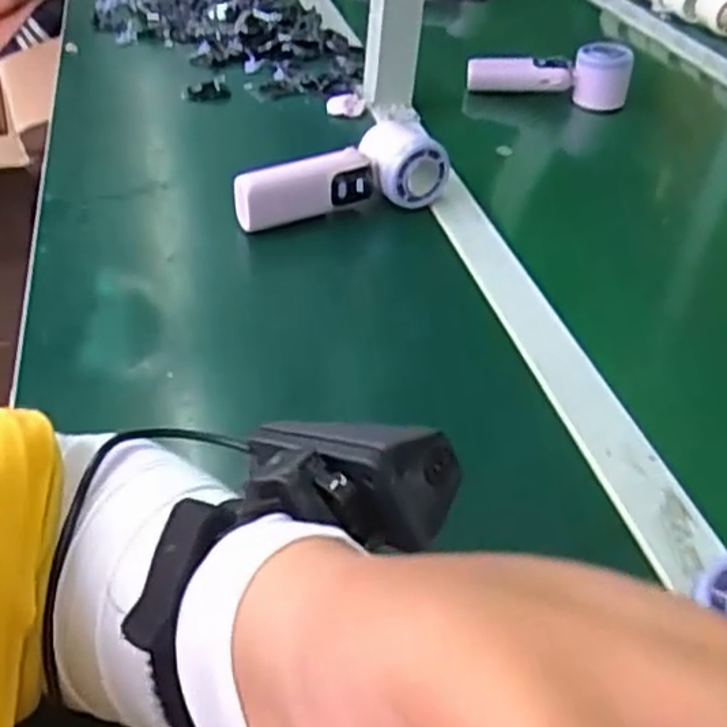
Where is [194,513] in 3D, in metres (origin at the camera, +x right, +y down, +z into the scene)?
(-0.046, 0.040, 0.230)

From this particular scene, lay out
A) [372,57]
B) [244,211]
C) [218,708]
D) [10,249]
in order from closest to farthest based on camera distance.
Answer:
[218,708] → [244,211] → [372,57] → [10,249]

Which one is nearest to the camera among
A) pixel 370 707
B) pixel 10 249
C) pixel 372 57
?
pixel 370 707

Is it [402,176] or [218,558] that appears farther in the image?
[402,176]

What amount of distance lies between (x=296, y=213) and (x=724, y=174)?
0.635 meters

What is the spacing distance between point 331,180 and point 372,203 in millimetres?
45

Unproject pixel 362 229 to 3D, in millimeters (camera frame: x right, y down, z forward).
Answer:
(-1, -105, 646)

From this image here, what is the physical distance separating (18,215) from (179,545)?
0.969 m

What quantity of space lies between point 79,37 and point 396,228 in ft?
1.797

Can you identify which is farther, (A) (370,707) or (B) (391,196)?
(B) (391,196)

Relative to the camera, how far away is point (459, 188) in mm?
686

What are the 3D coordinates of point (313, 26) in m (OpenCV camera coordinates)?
(-0.061, -0.417, 1.000)

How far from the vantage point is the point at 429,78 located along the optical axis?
47.04 inches

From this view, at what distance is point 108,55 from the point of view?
890 mm

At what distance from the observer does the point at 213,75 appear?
0.831 meters

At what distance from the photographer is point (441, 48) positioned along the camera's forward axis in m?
1.191

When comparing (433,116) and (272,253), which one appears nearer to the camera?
(272,253)

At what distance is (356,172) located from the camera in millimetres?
624

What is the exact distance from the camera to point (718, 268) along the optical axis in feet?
3.657

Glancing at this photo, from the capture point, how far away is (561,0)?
1327 mm

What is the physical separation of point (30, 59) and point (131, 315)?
1091 millimetres

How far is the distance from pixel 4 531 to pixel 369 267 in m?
0.412

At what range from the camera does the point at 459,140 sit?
910 millimetres
